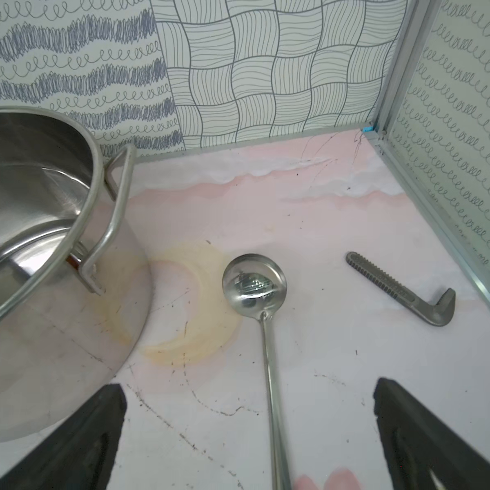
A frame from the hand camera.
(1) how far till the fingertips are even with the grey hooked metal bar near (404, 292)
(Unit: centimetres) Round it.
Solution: 20
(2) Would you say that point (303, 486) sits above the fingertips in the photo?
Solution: no
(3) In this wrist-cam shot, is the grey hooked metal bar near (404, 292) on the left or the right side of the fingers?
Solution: right
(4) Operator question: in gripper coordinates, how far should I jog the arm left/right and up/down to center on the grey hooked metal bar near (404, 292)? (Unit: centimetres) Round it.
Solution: right 18, down 10
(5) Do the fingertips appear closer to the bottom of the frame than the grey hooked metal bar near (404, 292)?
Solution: yes
